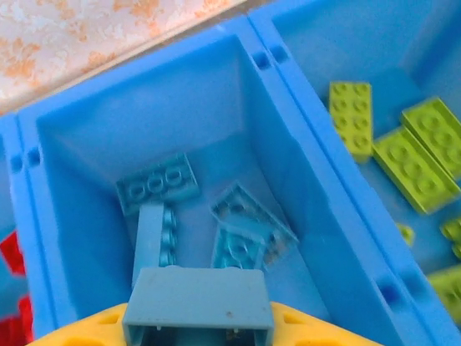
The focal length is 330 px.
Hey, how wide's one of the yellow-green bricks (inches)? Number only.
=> 1.4
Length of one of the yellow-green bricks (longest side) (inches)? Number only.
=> 2.6
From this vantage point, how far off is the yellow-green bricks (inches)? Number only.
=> 9.9
